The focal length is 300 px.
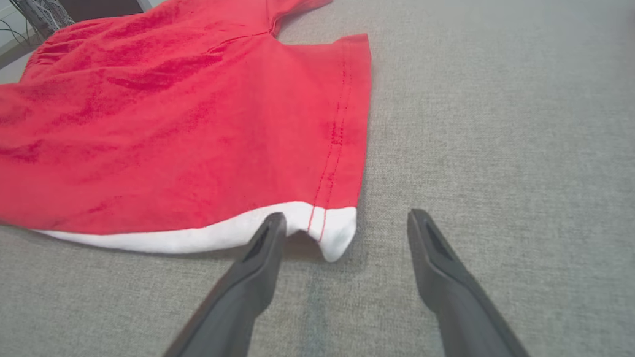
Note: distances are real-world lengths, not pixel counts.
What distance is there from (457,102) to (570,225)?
8.5 centimetres

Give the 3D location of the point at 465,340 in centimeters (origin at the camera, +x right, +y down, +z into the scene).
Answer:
(3.1, 3.4, 5.9)

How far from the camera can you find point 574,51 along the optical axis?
0.558 feet

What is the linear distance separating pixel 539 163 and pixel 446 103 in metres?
0.058

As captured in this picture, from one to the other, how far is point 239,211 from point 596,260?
0.149 meters

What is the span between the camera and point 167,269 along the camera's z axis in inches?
6.08

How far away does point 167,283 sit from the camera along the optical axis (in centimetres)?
15.0

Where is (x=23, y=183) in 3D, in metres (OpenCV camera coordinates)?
(-0.188, 0.003, 0.202)

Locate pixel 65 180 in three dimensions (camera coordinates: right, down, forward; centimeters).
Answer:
(-15.7, 0.2, 19.8)

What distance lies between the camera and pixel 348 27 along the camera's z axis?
0.256m

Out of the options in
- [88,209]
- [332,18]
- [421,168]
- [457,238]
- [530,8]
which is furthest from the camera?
[332,18]

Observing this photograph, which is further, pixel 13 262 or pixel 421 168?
pixel 13 262

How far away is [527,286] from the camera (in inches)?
4.05

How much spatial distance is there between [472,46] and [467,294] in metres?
0.184

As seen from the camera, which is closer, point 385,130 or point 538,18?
point 385,130

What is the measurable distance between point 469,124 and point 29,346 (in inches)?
10.15

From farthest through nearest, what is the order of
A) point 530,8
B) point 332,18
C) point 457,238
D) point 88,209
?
point 332,18 > point 530,8 > point 88,209 > point 457,238

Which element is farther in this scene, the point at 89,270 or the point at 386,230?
the point at 89,270

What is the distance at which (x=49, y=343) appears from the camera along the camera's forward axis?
0.155 m

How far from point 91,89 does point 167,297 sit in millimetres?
177

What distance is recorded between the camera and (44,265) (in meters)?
0.185

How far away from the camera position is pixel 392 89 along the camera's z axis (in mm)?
185

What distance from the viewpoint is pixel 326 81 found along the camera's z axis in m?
0.194
